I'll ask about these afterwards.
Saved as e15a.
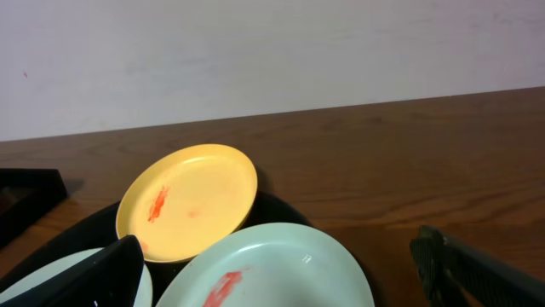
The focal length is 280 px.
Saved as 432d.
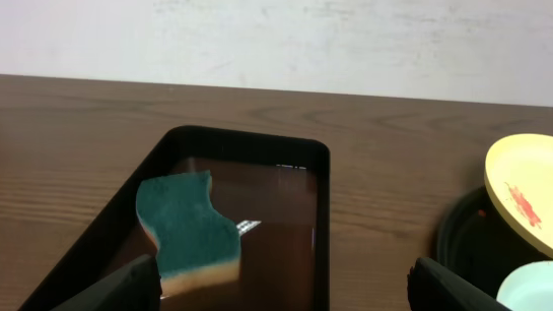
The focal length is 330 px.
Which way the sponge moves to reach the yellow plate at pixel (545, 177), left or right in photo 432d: right.
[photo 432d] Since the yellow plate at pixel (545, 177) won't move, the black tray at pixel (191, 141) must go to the right in the image to meet it.
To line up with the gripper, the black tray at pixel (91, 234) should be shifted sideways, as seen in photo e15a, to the right.
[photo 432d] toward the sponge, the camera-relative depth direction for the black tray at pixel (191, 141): closer
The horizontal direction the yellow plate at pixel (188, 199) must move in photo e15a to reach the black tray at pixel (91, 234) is left.
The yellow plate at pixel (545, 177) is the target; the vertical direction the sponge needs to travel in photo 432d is up.
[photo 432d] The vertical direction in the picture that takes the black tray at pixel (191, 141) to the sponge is down.
